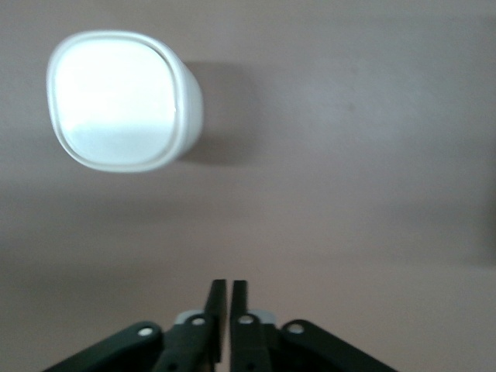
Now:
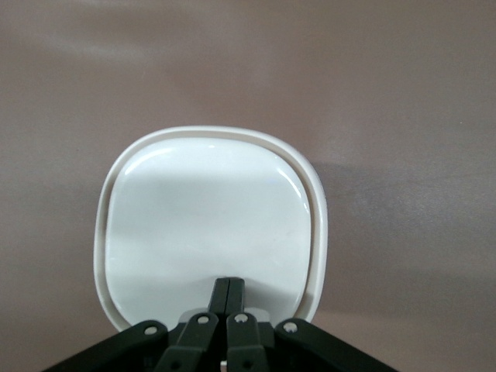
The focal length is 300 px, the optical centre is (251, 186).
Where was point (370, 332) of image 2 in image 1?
[252, 170]
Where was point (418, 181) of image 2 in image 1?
[281, 63]
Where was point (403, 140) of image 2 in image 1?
[270, 32]
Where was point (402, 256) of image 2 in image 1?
[272, 118]
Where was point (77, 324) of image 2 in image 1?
[51, 187]
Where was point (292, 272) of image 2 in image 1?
[167, 107]
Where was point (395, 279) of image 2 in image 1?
[268, 134]
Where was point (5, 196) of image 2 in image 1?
out of view
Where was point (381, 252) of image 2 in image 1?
[258, 116]
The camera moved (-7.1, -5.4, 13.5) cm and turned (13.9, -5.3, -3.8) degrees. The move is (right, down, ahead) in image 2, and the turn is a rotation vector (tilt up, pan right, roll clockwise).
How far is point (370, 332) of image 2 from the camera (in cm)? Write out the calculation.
Match in image 1: (252, 170)
Lens distortion: small
Without the rotation = (252, 170) rotated by (-13.9, 5.3, 3.8) degrees = (279, 245)
Shift in x = 279 - 370 = -91 px
Pixels from centre = 279 - 251 = 28 px
Depth = (focal length × move right - pixels from centre × move ahead) / shift = (300 × (-7.1) - 28 × 13.5) / (-91) = (-2130 - 378) / (-91) = -2508 / (-91) = 27.6 cm
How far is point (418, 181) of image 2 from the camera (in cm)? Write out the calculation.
Match in image 1: (281, 63)
Lens distortion: small
Without the rotation = (281, 63) rotated by (-13.9, 5.3, 3.8) degrees = (312, 144)
Shift in x = 312 - 418 = -106 px
Pixels from centre = 312 - 251 = 61 px
Depth = (focal length × move right - pixels from centre × move ahead) / shift = (300 × (-7.1) - 61 × 13.5) / (-106) = (-2130 - 823.5) / (-106) = -2953.5 / (-106) = 27.9 cm
